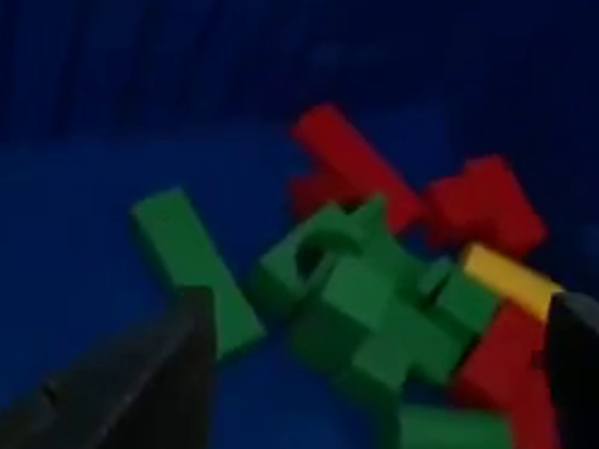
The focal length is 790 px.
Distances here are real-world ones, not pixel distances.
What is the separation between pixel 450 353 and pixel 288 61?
0.18 meters

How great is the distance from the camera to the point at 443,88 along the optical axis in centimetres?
50.7

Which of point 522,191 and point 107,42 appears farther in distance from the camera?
point 522,191

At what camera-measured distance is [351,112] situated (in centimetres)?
49.4

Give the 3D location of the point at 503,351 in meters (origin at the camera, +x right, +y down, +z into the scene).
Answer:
(0.108, 0.066, 0.413)

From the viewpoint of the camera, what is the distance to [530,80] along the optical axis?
0.47m

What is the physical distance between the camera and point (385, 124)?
1.660ft

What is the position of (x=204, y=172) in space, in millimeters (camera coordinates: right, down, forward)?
(-53, -29, 438)

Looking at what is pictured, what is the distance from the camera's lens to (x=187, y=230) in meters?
0.40

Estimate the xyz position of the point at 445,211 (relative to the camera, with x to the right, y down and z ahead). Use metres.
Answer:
(0.085, -0.008, 0.455)

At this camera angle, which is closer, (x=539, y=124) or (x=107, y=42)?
(x=107, y=42)

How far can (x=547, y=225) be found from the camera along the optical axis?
1.538 feet

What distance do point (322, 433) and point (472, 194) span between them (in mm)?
171

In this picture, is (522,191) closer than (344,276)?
No

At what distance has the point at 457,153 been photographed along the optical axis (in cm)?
51.6

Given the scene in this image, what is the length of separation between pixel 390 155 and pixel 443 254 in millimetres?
72

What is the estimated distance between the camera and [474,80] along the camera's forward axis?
49.6 centimetres

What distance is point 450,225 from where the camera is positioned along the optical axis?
45.4 centimetres

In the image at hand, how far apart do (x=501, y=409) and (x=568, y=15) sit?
22.0 centimetres

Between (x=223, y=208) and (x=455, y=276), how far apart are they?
0.13 m

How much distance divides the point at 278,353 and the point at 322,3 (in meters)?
0.18
